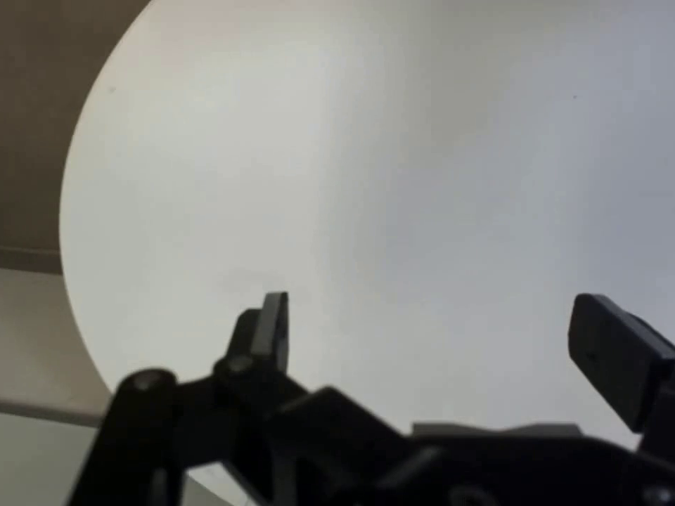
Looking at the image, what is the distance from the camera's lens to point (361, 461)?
3.23 inches

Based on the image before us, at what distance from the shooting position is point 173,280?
59.1 centimetres

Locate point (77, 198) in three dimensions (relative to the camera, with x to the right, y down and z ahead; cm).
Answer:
(-27.8, -5.8, 54.9)

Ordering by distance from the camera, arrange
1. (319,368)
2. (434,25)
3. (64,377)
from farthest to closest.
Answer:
(64,377), (319,368), (434,25)

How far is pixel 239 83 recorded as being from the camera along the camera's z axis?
0.456 metres

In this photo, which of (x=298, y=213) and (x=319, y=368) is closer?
(x=298, y=213)

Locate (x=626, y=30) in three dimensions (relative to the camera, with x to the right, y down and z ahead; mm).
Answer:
(217, -167, 391)

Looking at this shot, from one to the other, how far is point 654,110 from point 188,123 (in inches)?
15.74

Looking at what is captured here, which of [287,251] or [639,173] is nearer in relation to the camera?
[639,173]

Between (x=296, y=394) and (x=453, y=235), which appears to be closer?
(x=296, y=394)

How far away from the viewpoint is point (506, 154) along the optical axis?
0.455 meters

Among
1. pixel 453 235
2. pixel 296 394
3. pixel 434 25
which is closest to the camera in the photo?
pixel 296 394

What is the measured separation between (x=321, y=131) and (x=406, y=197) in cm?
10.1

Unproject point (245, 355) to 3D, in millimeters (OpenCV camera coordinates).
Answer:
(-21, 23, 117)

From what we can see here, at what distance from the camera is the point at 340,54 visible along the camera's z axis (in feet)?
1.411

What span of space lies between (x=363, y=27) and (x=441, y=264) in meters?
0.238

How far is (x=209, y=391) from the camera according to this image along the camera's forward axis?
0.112m

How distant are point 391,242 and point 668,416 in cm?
42.8

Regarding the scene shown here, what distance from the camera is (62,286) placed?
1433 mm

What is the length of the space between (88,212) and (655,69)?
0.548 meters

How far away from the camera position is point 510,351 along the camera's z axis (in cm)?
57.3

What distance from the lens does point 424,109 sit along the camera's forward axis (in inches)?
17.54

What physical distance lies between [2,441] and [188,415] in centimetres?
113.8
